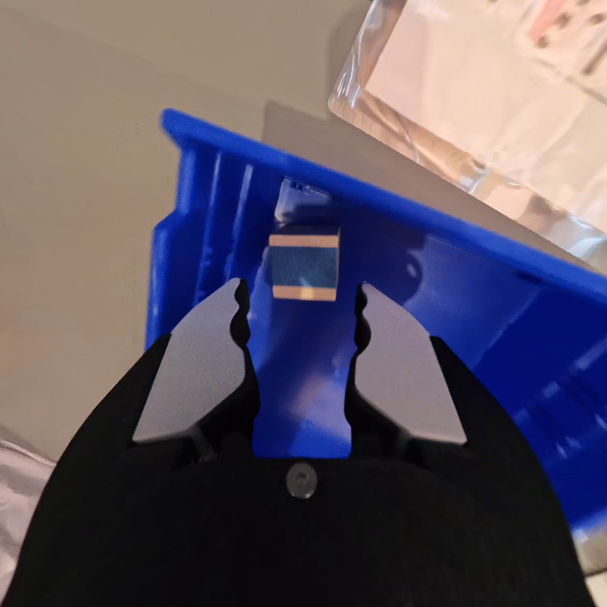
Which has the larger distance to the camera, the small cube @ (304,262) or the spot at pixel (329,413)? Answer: Given the small cube @ (304,262) and the spot at pixel (329,413), the farther one from the lens is the spot at pixel (329,413).
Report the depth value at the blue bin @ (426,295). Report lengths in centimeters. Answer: From the lens, the blue bin @ (426,295) is about 18.3 cm away.
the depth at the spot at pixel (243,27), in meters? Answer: The camera is separated from the spot at pixel (243,27) by 0.139 m.
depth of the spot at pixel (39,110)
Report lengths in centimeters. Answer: Relative to the camera, the spot at pixel (39,110) sits at a depth of 17.5 cm.
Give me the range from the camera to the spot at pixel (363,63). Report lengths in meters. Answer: The distance from the camera to the spot at pixel (363,63) is 0.137 m.
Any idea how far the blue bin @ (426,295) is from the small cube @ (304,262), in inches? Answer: The distance of the blue bin @ (426,295) from the small cube @ (304,262) is about 3.8 in.
